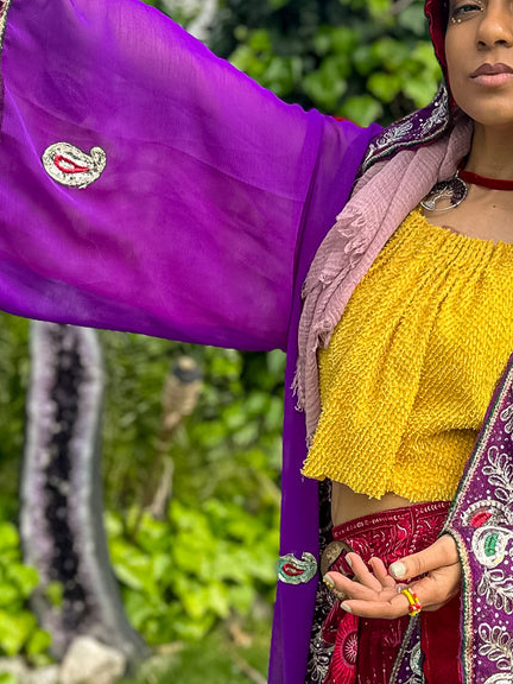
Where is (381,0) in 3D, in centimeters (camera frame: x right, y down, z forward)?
(44, -117, 470)

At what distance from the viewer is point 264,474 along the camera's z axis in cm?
510

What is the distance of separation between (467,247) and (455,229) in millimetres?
49

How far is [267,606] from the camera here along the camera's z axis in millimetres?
4706

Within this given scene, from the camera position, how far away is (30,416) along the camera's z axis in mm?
4148

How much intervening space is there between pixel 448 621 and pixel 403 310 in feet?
1.26

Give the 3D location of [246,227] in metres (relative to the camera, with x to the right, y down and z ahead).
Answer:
(-0.01, -0.15, 1.77)

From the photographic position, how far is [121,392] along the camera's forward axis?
4.93 metres

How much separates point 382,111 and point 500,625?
12.5ft

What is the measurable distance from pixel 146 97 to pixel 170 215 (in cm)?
15

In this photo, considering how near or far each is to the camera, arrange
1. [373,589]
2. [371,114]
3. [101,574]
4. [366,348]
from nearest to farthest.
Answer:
[373,589]
[366,348]
[101,574]
[371,114]

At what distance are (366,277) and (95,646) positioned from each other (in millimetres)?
2745

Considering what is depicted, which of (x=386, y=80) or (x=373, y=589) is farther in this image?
(x=386, y=80)

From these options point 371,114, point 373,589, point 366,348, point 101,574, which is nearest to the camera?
point 373,589

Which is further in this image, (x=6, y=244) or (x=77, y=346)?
(x=77, y=346)

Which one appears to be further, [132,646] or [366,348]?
[132,646]

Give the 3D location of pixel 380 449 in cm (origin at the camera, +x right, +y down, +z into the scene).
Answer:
(14, 12, 153)

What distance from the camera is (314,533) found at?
5.73ft

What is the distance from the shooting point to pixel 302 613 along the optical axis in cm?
175

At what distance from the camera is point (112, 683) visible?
4131 mm

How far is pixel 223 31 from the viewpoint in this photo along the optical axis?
17.7ft

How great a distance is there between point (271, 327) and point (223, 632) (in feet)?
9.51

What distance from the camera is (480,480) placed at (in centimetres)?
149
